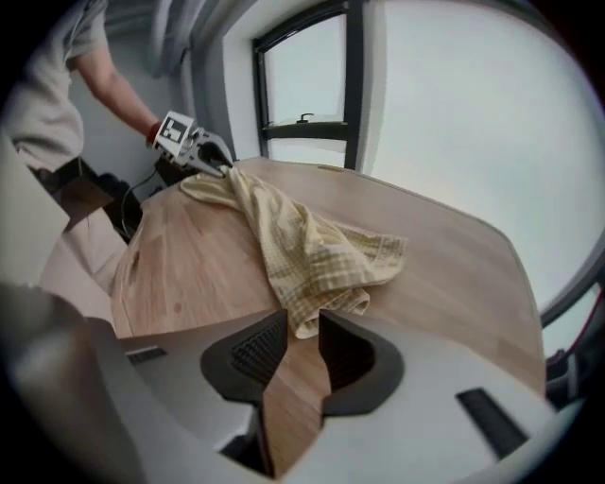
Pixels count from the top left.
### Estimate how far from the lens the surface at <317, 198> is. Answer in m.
0.338 metres

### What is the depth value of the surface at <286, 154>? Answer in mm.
1135 millimetres

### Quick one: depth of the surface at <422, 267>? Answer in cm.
16.7 centimetres

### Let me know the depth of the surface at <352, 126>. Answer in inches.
23.9 inches

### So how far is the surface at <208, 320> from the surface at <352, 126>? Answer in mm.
913 millimetres

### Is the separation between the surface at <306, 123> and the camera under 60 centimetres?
no

